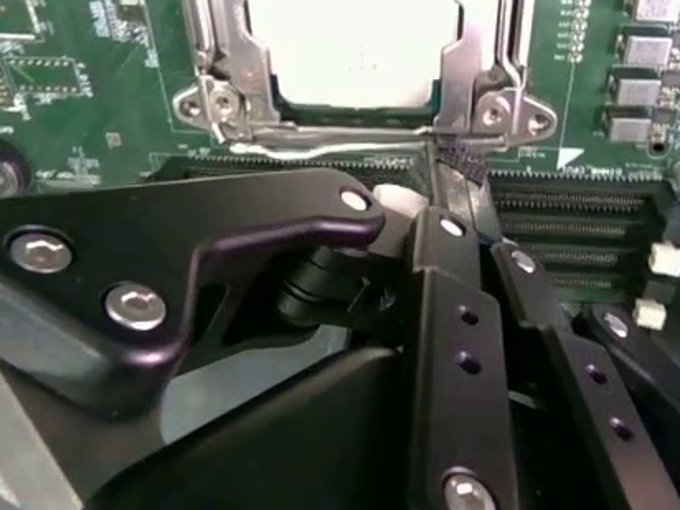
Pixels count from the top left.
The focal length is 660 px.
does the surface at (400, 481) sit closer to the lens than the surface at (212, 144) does Yes.
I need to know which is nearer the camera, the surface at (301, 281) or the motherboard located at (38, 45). surface at (301, 281)
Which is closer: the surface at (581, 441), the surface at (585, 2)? surface at (581, 441)
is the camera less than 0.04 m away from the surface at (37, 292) No.
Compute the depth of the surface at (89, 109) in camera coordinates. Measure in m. 0.187
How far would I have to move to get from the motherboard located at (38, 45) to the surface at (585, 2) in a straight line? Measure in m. 0.140
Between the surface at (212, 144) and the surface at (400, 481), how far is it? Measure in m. 0.138
